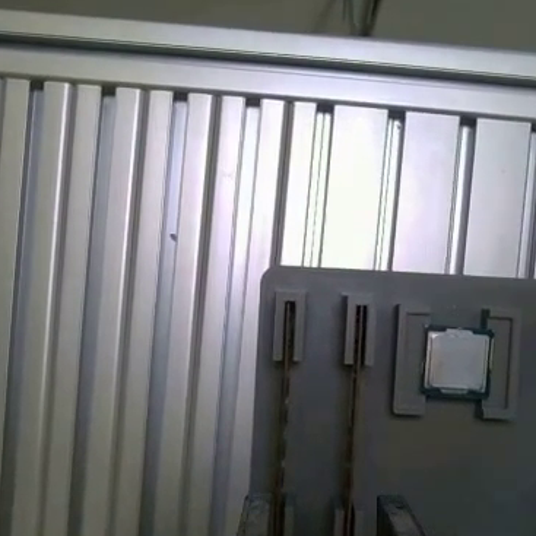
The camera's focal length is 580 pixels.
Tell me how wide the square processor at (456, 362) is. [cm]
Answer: about 3.3 cm
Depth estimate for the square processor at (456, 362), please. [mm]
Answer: about 298 mm
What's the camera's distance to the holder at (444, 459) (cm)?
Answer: about 31.0 cm
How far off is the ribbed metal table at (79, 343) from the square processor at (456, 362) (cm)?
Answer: about 20.3 cm
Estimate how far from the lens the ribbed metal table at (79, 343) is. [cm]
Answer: about 31.7 cm
